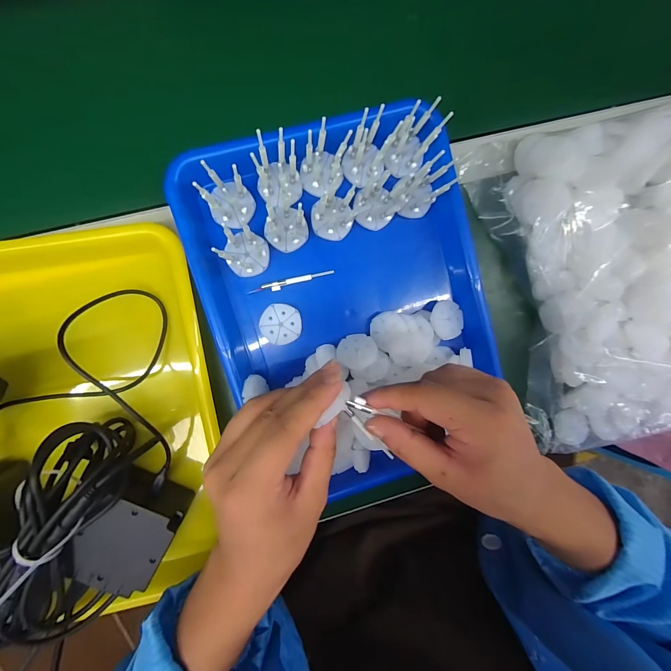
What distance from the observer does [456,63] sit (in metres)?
0.541

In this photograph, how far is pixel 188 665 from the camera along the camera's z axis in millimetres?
222

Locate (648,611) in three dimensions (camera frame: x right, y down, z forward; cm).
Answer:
(23.2, 20.4, 24.3)

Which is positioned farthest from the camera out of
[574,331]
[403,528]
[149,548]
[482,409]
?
[403,528]

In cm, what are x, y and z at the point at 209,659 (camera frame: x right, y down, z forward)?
(-8.5, 21.8, 22.1)

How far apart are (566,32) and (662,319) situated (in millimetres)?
437

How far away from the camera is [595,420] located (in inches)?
13.88

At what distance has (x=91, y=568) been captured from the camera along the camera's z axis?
0.270 meters

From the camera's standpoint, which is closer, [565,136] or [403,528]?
[565,136]

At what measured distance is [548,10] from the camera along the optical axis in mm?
466

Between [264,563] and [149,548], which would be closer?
[264,563]

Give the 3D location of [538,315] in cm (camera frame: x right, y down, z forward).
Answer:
(21.0, -2.1, 34.0)

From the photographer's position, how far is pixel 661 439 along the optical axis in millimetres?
692

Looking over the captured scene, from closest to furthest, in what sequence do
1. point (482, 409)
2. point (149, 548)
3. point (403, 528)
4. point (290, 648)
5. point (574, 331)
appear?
point (482, 409), point (290, 648), point (149, 548), point (574, 331), point (403, 528)

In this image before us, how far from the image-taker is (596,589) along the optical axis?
24.1cm

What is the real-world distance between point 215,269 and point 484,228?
0.872ft

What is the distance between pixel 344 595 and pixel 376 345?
0.251 meters

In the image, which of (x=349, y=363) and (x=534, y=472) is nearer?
(x=534, y=472)

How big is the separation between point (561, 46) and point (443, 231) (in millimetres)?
413

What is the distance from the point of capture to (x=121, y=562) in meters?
0.275

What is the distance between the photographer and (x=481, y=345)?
325 mm

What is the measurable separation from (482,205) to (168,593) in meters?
0.440

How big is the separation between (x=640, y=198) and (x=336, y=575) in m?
0.488
